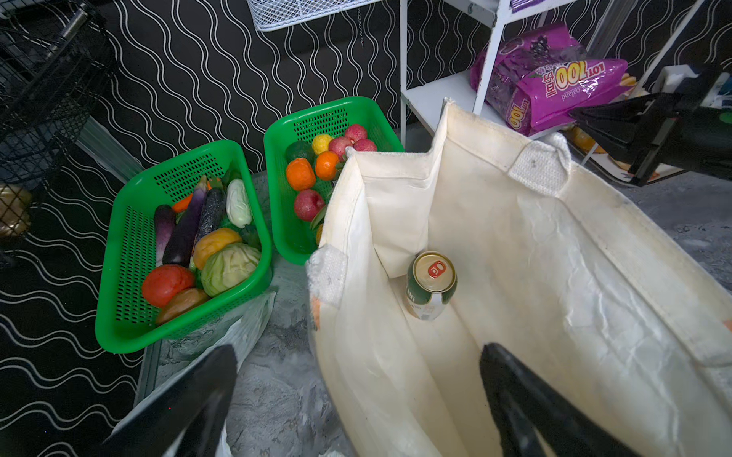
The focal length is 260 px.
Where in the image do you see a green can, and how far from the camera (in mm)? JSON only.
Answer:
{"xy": [431, 285], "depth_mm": 325}

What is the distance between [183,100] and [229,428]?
0.548m

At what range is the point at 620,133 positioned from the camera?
28.8cm

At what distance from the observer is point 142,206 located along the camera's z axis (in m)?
0.545

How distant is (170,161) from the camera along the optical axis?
557mm

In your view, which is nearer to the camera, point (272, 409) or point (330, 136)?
point (272, 409)

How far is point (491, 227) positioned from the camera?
272 mm

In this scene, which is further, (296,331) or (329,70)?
(329,70)

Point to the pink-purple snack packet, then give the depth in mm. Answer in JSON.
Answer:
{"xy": [555, 83], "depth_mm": 359}

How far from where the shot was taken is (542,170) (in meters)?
0.197

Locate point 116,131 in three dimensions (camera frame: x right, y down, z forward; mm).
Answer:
(-490, -155, 516)

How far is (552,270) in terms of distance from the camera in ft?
0.670

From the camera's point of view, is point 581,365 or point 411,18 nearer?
point 581,365

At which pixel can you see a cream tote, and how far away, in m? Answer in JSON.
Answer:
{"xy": [515, 245], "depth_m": 0.245}

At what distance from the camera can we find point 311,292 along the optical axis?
16.8 cm

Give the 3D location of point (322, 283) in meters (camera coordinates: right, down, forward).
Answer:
(-0.025, 0.044, 0.173)

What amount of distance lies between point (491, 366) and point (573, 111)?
37.8 centimetres

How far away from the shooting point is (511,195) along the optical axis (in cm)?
23.1

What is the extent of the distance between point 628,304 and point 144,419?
245 mm

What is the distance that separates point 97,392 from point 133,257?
19.6cm
